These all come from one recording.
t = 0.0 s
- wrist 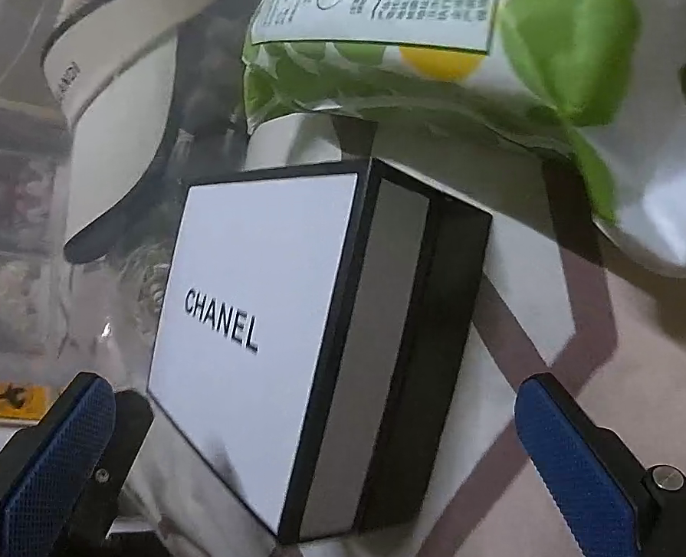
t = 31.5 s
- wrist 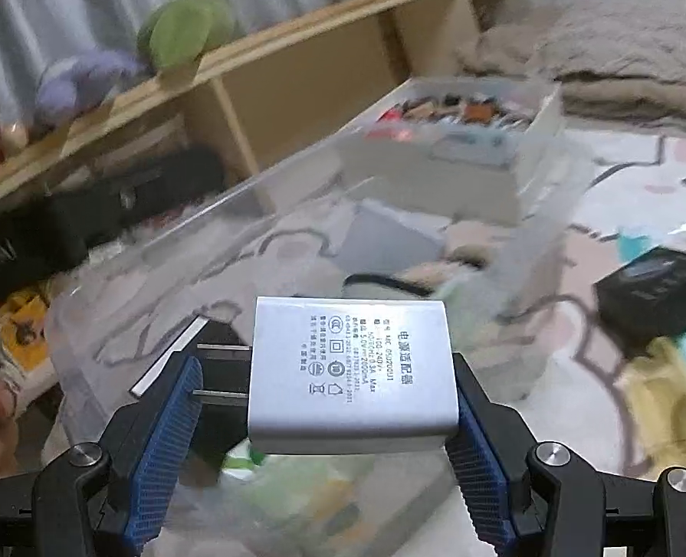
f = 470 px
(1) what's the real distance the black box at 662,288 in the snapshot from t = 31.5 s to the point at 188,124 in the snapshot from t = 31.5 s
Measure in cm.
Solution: Around 72.5 centimeters.
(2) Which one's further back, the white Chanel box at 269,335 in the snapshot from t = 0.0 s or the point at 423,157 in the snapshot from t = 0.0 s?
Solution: The point at 423,157 in the snapshot from t = 0.0 s is further.
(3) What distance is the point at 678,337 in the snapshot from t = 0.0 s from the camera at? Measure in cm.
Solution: Estimated at 8.3 centimeters.
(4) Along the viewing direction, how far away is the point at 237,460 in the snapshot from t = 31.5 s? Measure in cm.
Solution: Looks like 23.4 centimeters.
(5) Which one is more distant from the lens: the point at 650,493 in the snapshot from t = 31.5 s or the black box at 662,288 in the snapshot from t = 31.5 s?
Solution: The black box at 662,288 in the snapshot from t = 31.5 s, it's more distant.
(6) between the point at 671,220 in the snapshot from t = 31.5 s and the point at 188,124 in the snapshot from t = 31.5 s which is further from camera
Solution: It would be the point at 188,124 in the snapshot from t = 31.5 s.
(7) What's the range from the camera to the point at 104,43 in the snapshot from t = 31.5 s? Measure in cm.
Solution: I'd say 78.0 centimeters.
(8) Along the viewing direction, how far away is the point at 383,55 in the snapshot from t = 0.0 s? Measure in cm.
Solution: I'd say 8.7 centimeters.
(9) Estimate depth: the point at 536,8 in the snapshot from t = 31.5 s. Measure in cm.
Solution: 114.0 centimeters from the camera.
